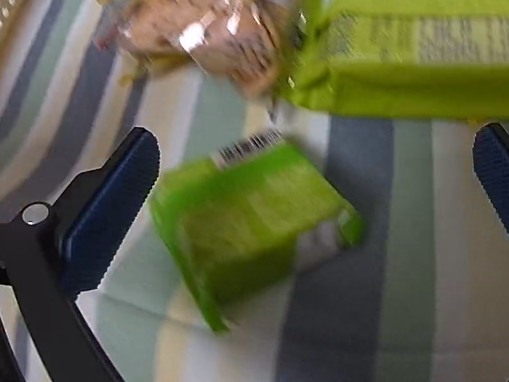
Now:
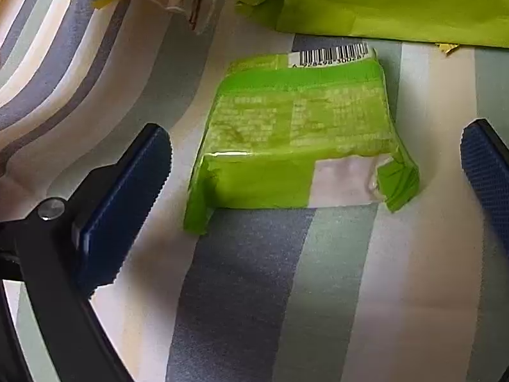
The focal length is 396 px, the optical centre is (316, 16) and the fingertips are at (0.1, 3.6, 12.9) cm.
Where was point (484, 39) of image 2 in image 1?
[508, 113]
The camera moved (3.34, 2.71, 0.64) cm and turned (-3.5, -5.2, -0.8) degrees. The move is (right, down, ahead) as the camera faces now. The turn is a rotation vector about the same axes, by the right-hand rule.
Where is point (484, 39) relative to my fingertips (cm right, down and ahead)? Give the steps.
Match in image 1: (508, 113)
Lens distortion: too large to triangulate
Estimated depth ≈ 14.8 cm
Right of the camera ≈ 6.7 cm
Down from the camera ≈ 0.9 cm
Offset = (right, down, depth) - fingertips = (6.7, 0.9, 14.8) - (0.1, 3.6, 12.9) = (6.6, -2.7, 1.9) cm
Between the fingers? no
